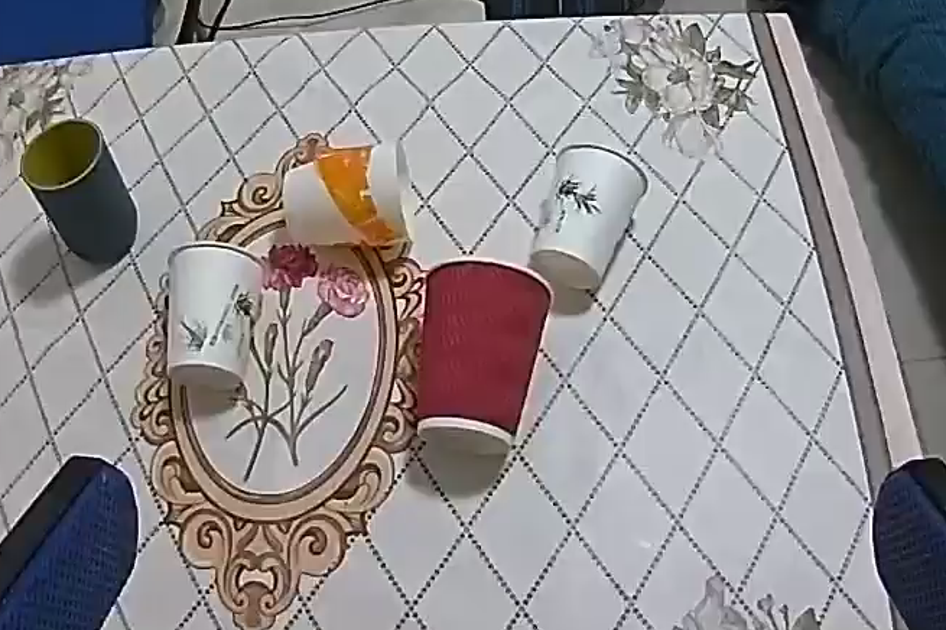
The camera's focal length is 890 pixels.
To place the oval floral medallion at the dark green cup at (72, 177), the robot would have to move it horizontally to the left in the image.
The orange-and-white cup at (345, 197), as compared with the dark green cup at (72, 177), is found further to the right in the image.
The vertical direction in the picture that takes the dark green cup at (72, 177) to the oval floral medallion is down.
